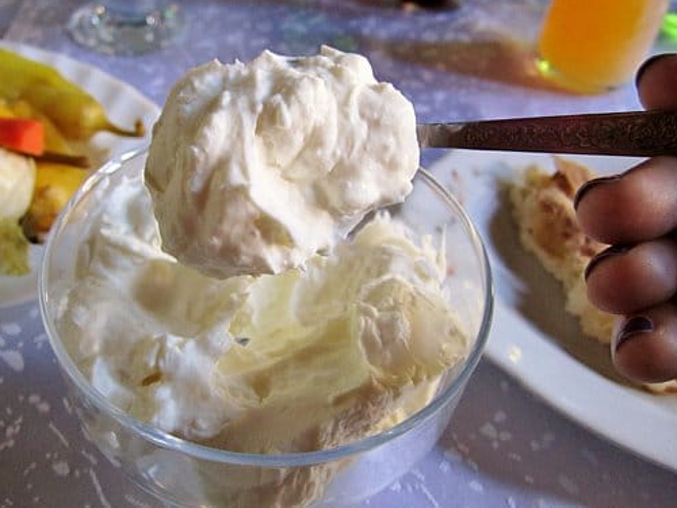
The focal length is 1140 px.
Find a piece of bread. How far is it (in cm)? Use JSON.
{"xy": [563, 241], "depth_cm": 31.7}
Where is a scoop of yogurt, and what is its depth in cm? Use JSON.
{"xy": [275, 160], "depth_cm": 22.9}
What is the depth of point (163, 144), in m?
0.234
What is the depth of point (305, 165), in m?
0.230
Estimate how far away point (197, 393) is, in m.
0.235
